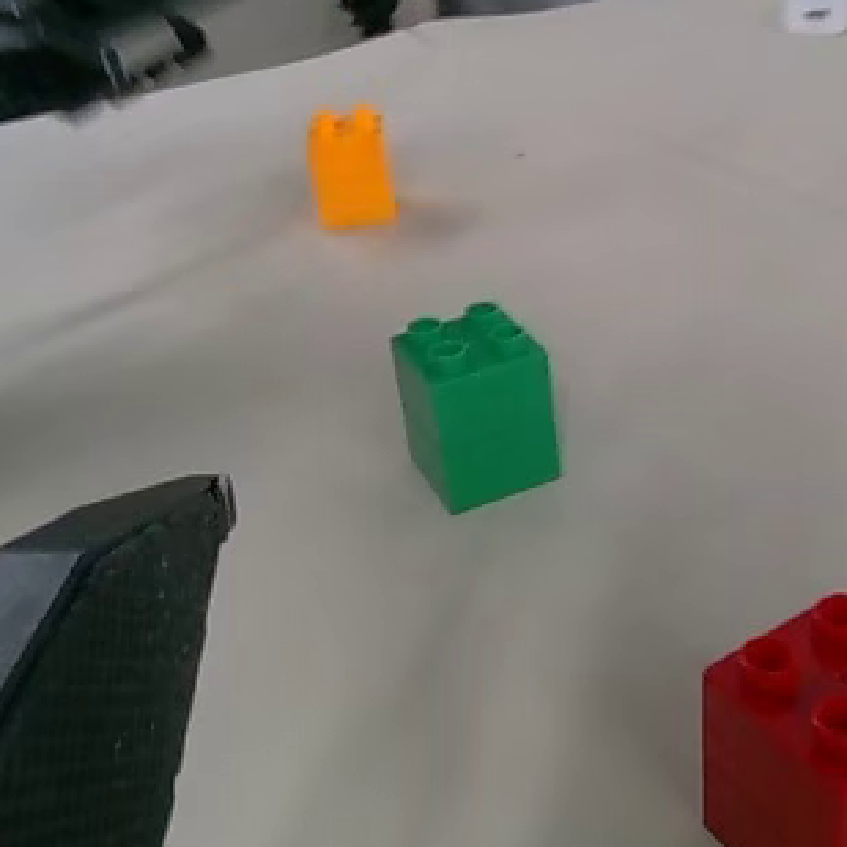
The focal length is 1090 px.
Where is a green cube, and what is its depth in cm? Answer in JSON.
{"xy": [478, 404], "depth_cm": 26.1}
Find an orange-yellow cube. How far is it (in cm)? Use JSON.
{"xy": [349, 165], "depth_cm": 43.5}
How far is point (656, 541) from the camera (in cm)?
25.5
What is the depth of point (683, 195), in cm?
44.5
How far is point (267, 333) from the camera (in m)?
0.372
